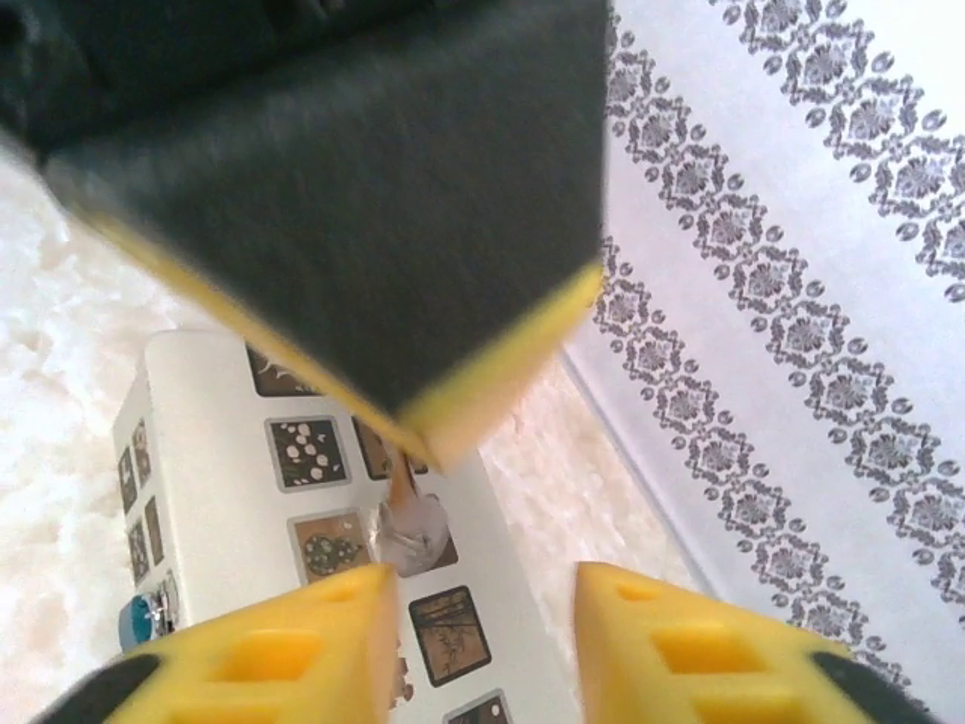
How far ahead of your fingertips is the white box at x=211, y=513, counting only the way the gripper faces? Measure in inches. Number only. 5.2
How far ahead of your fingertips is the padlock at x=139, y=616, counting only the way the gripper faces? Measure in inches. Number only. 4.6
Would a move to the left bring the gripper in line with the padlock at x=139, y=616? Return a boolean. true
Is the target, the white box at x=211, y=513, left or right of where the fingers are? left
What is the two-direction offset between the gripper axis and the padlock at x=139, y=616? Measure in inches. left by 5.9, down by 5.4
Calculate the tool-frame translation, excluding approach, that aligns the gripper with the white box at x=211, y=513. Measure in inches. left by 4.5, down by 3.6
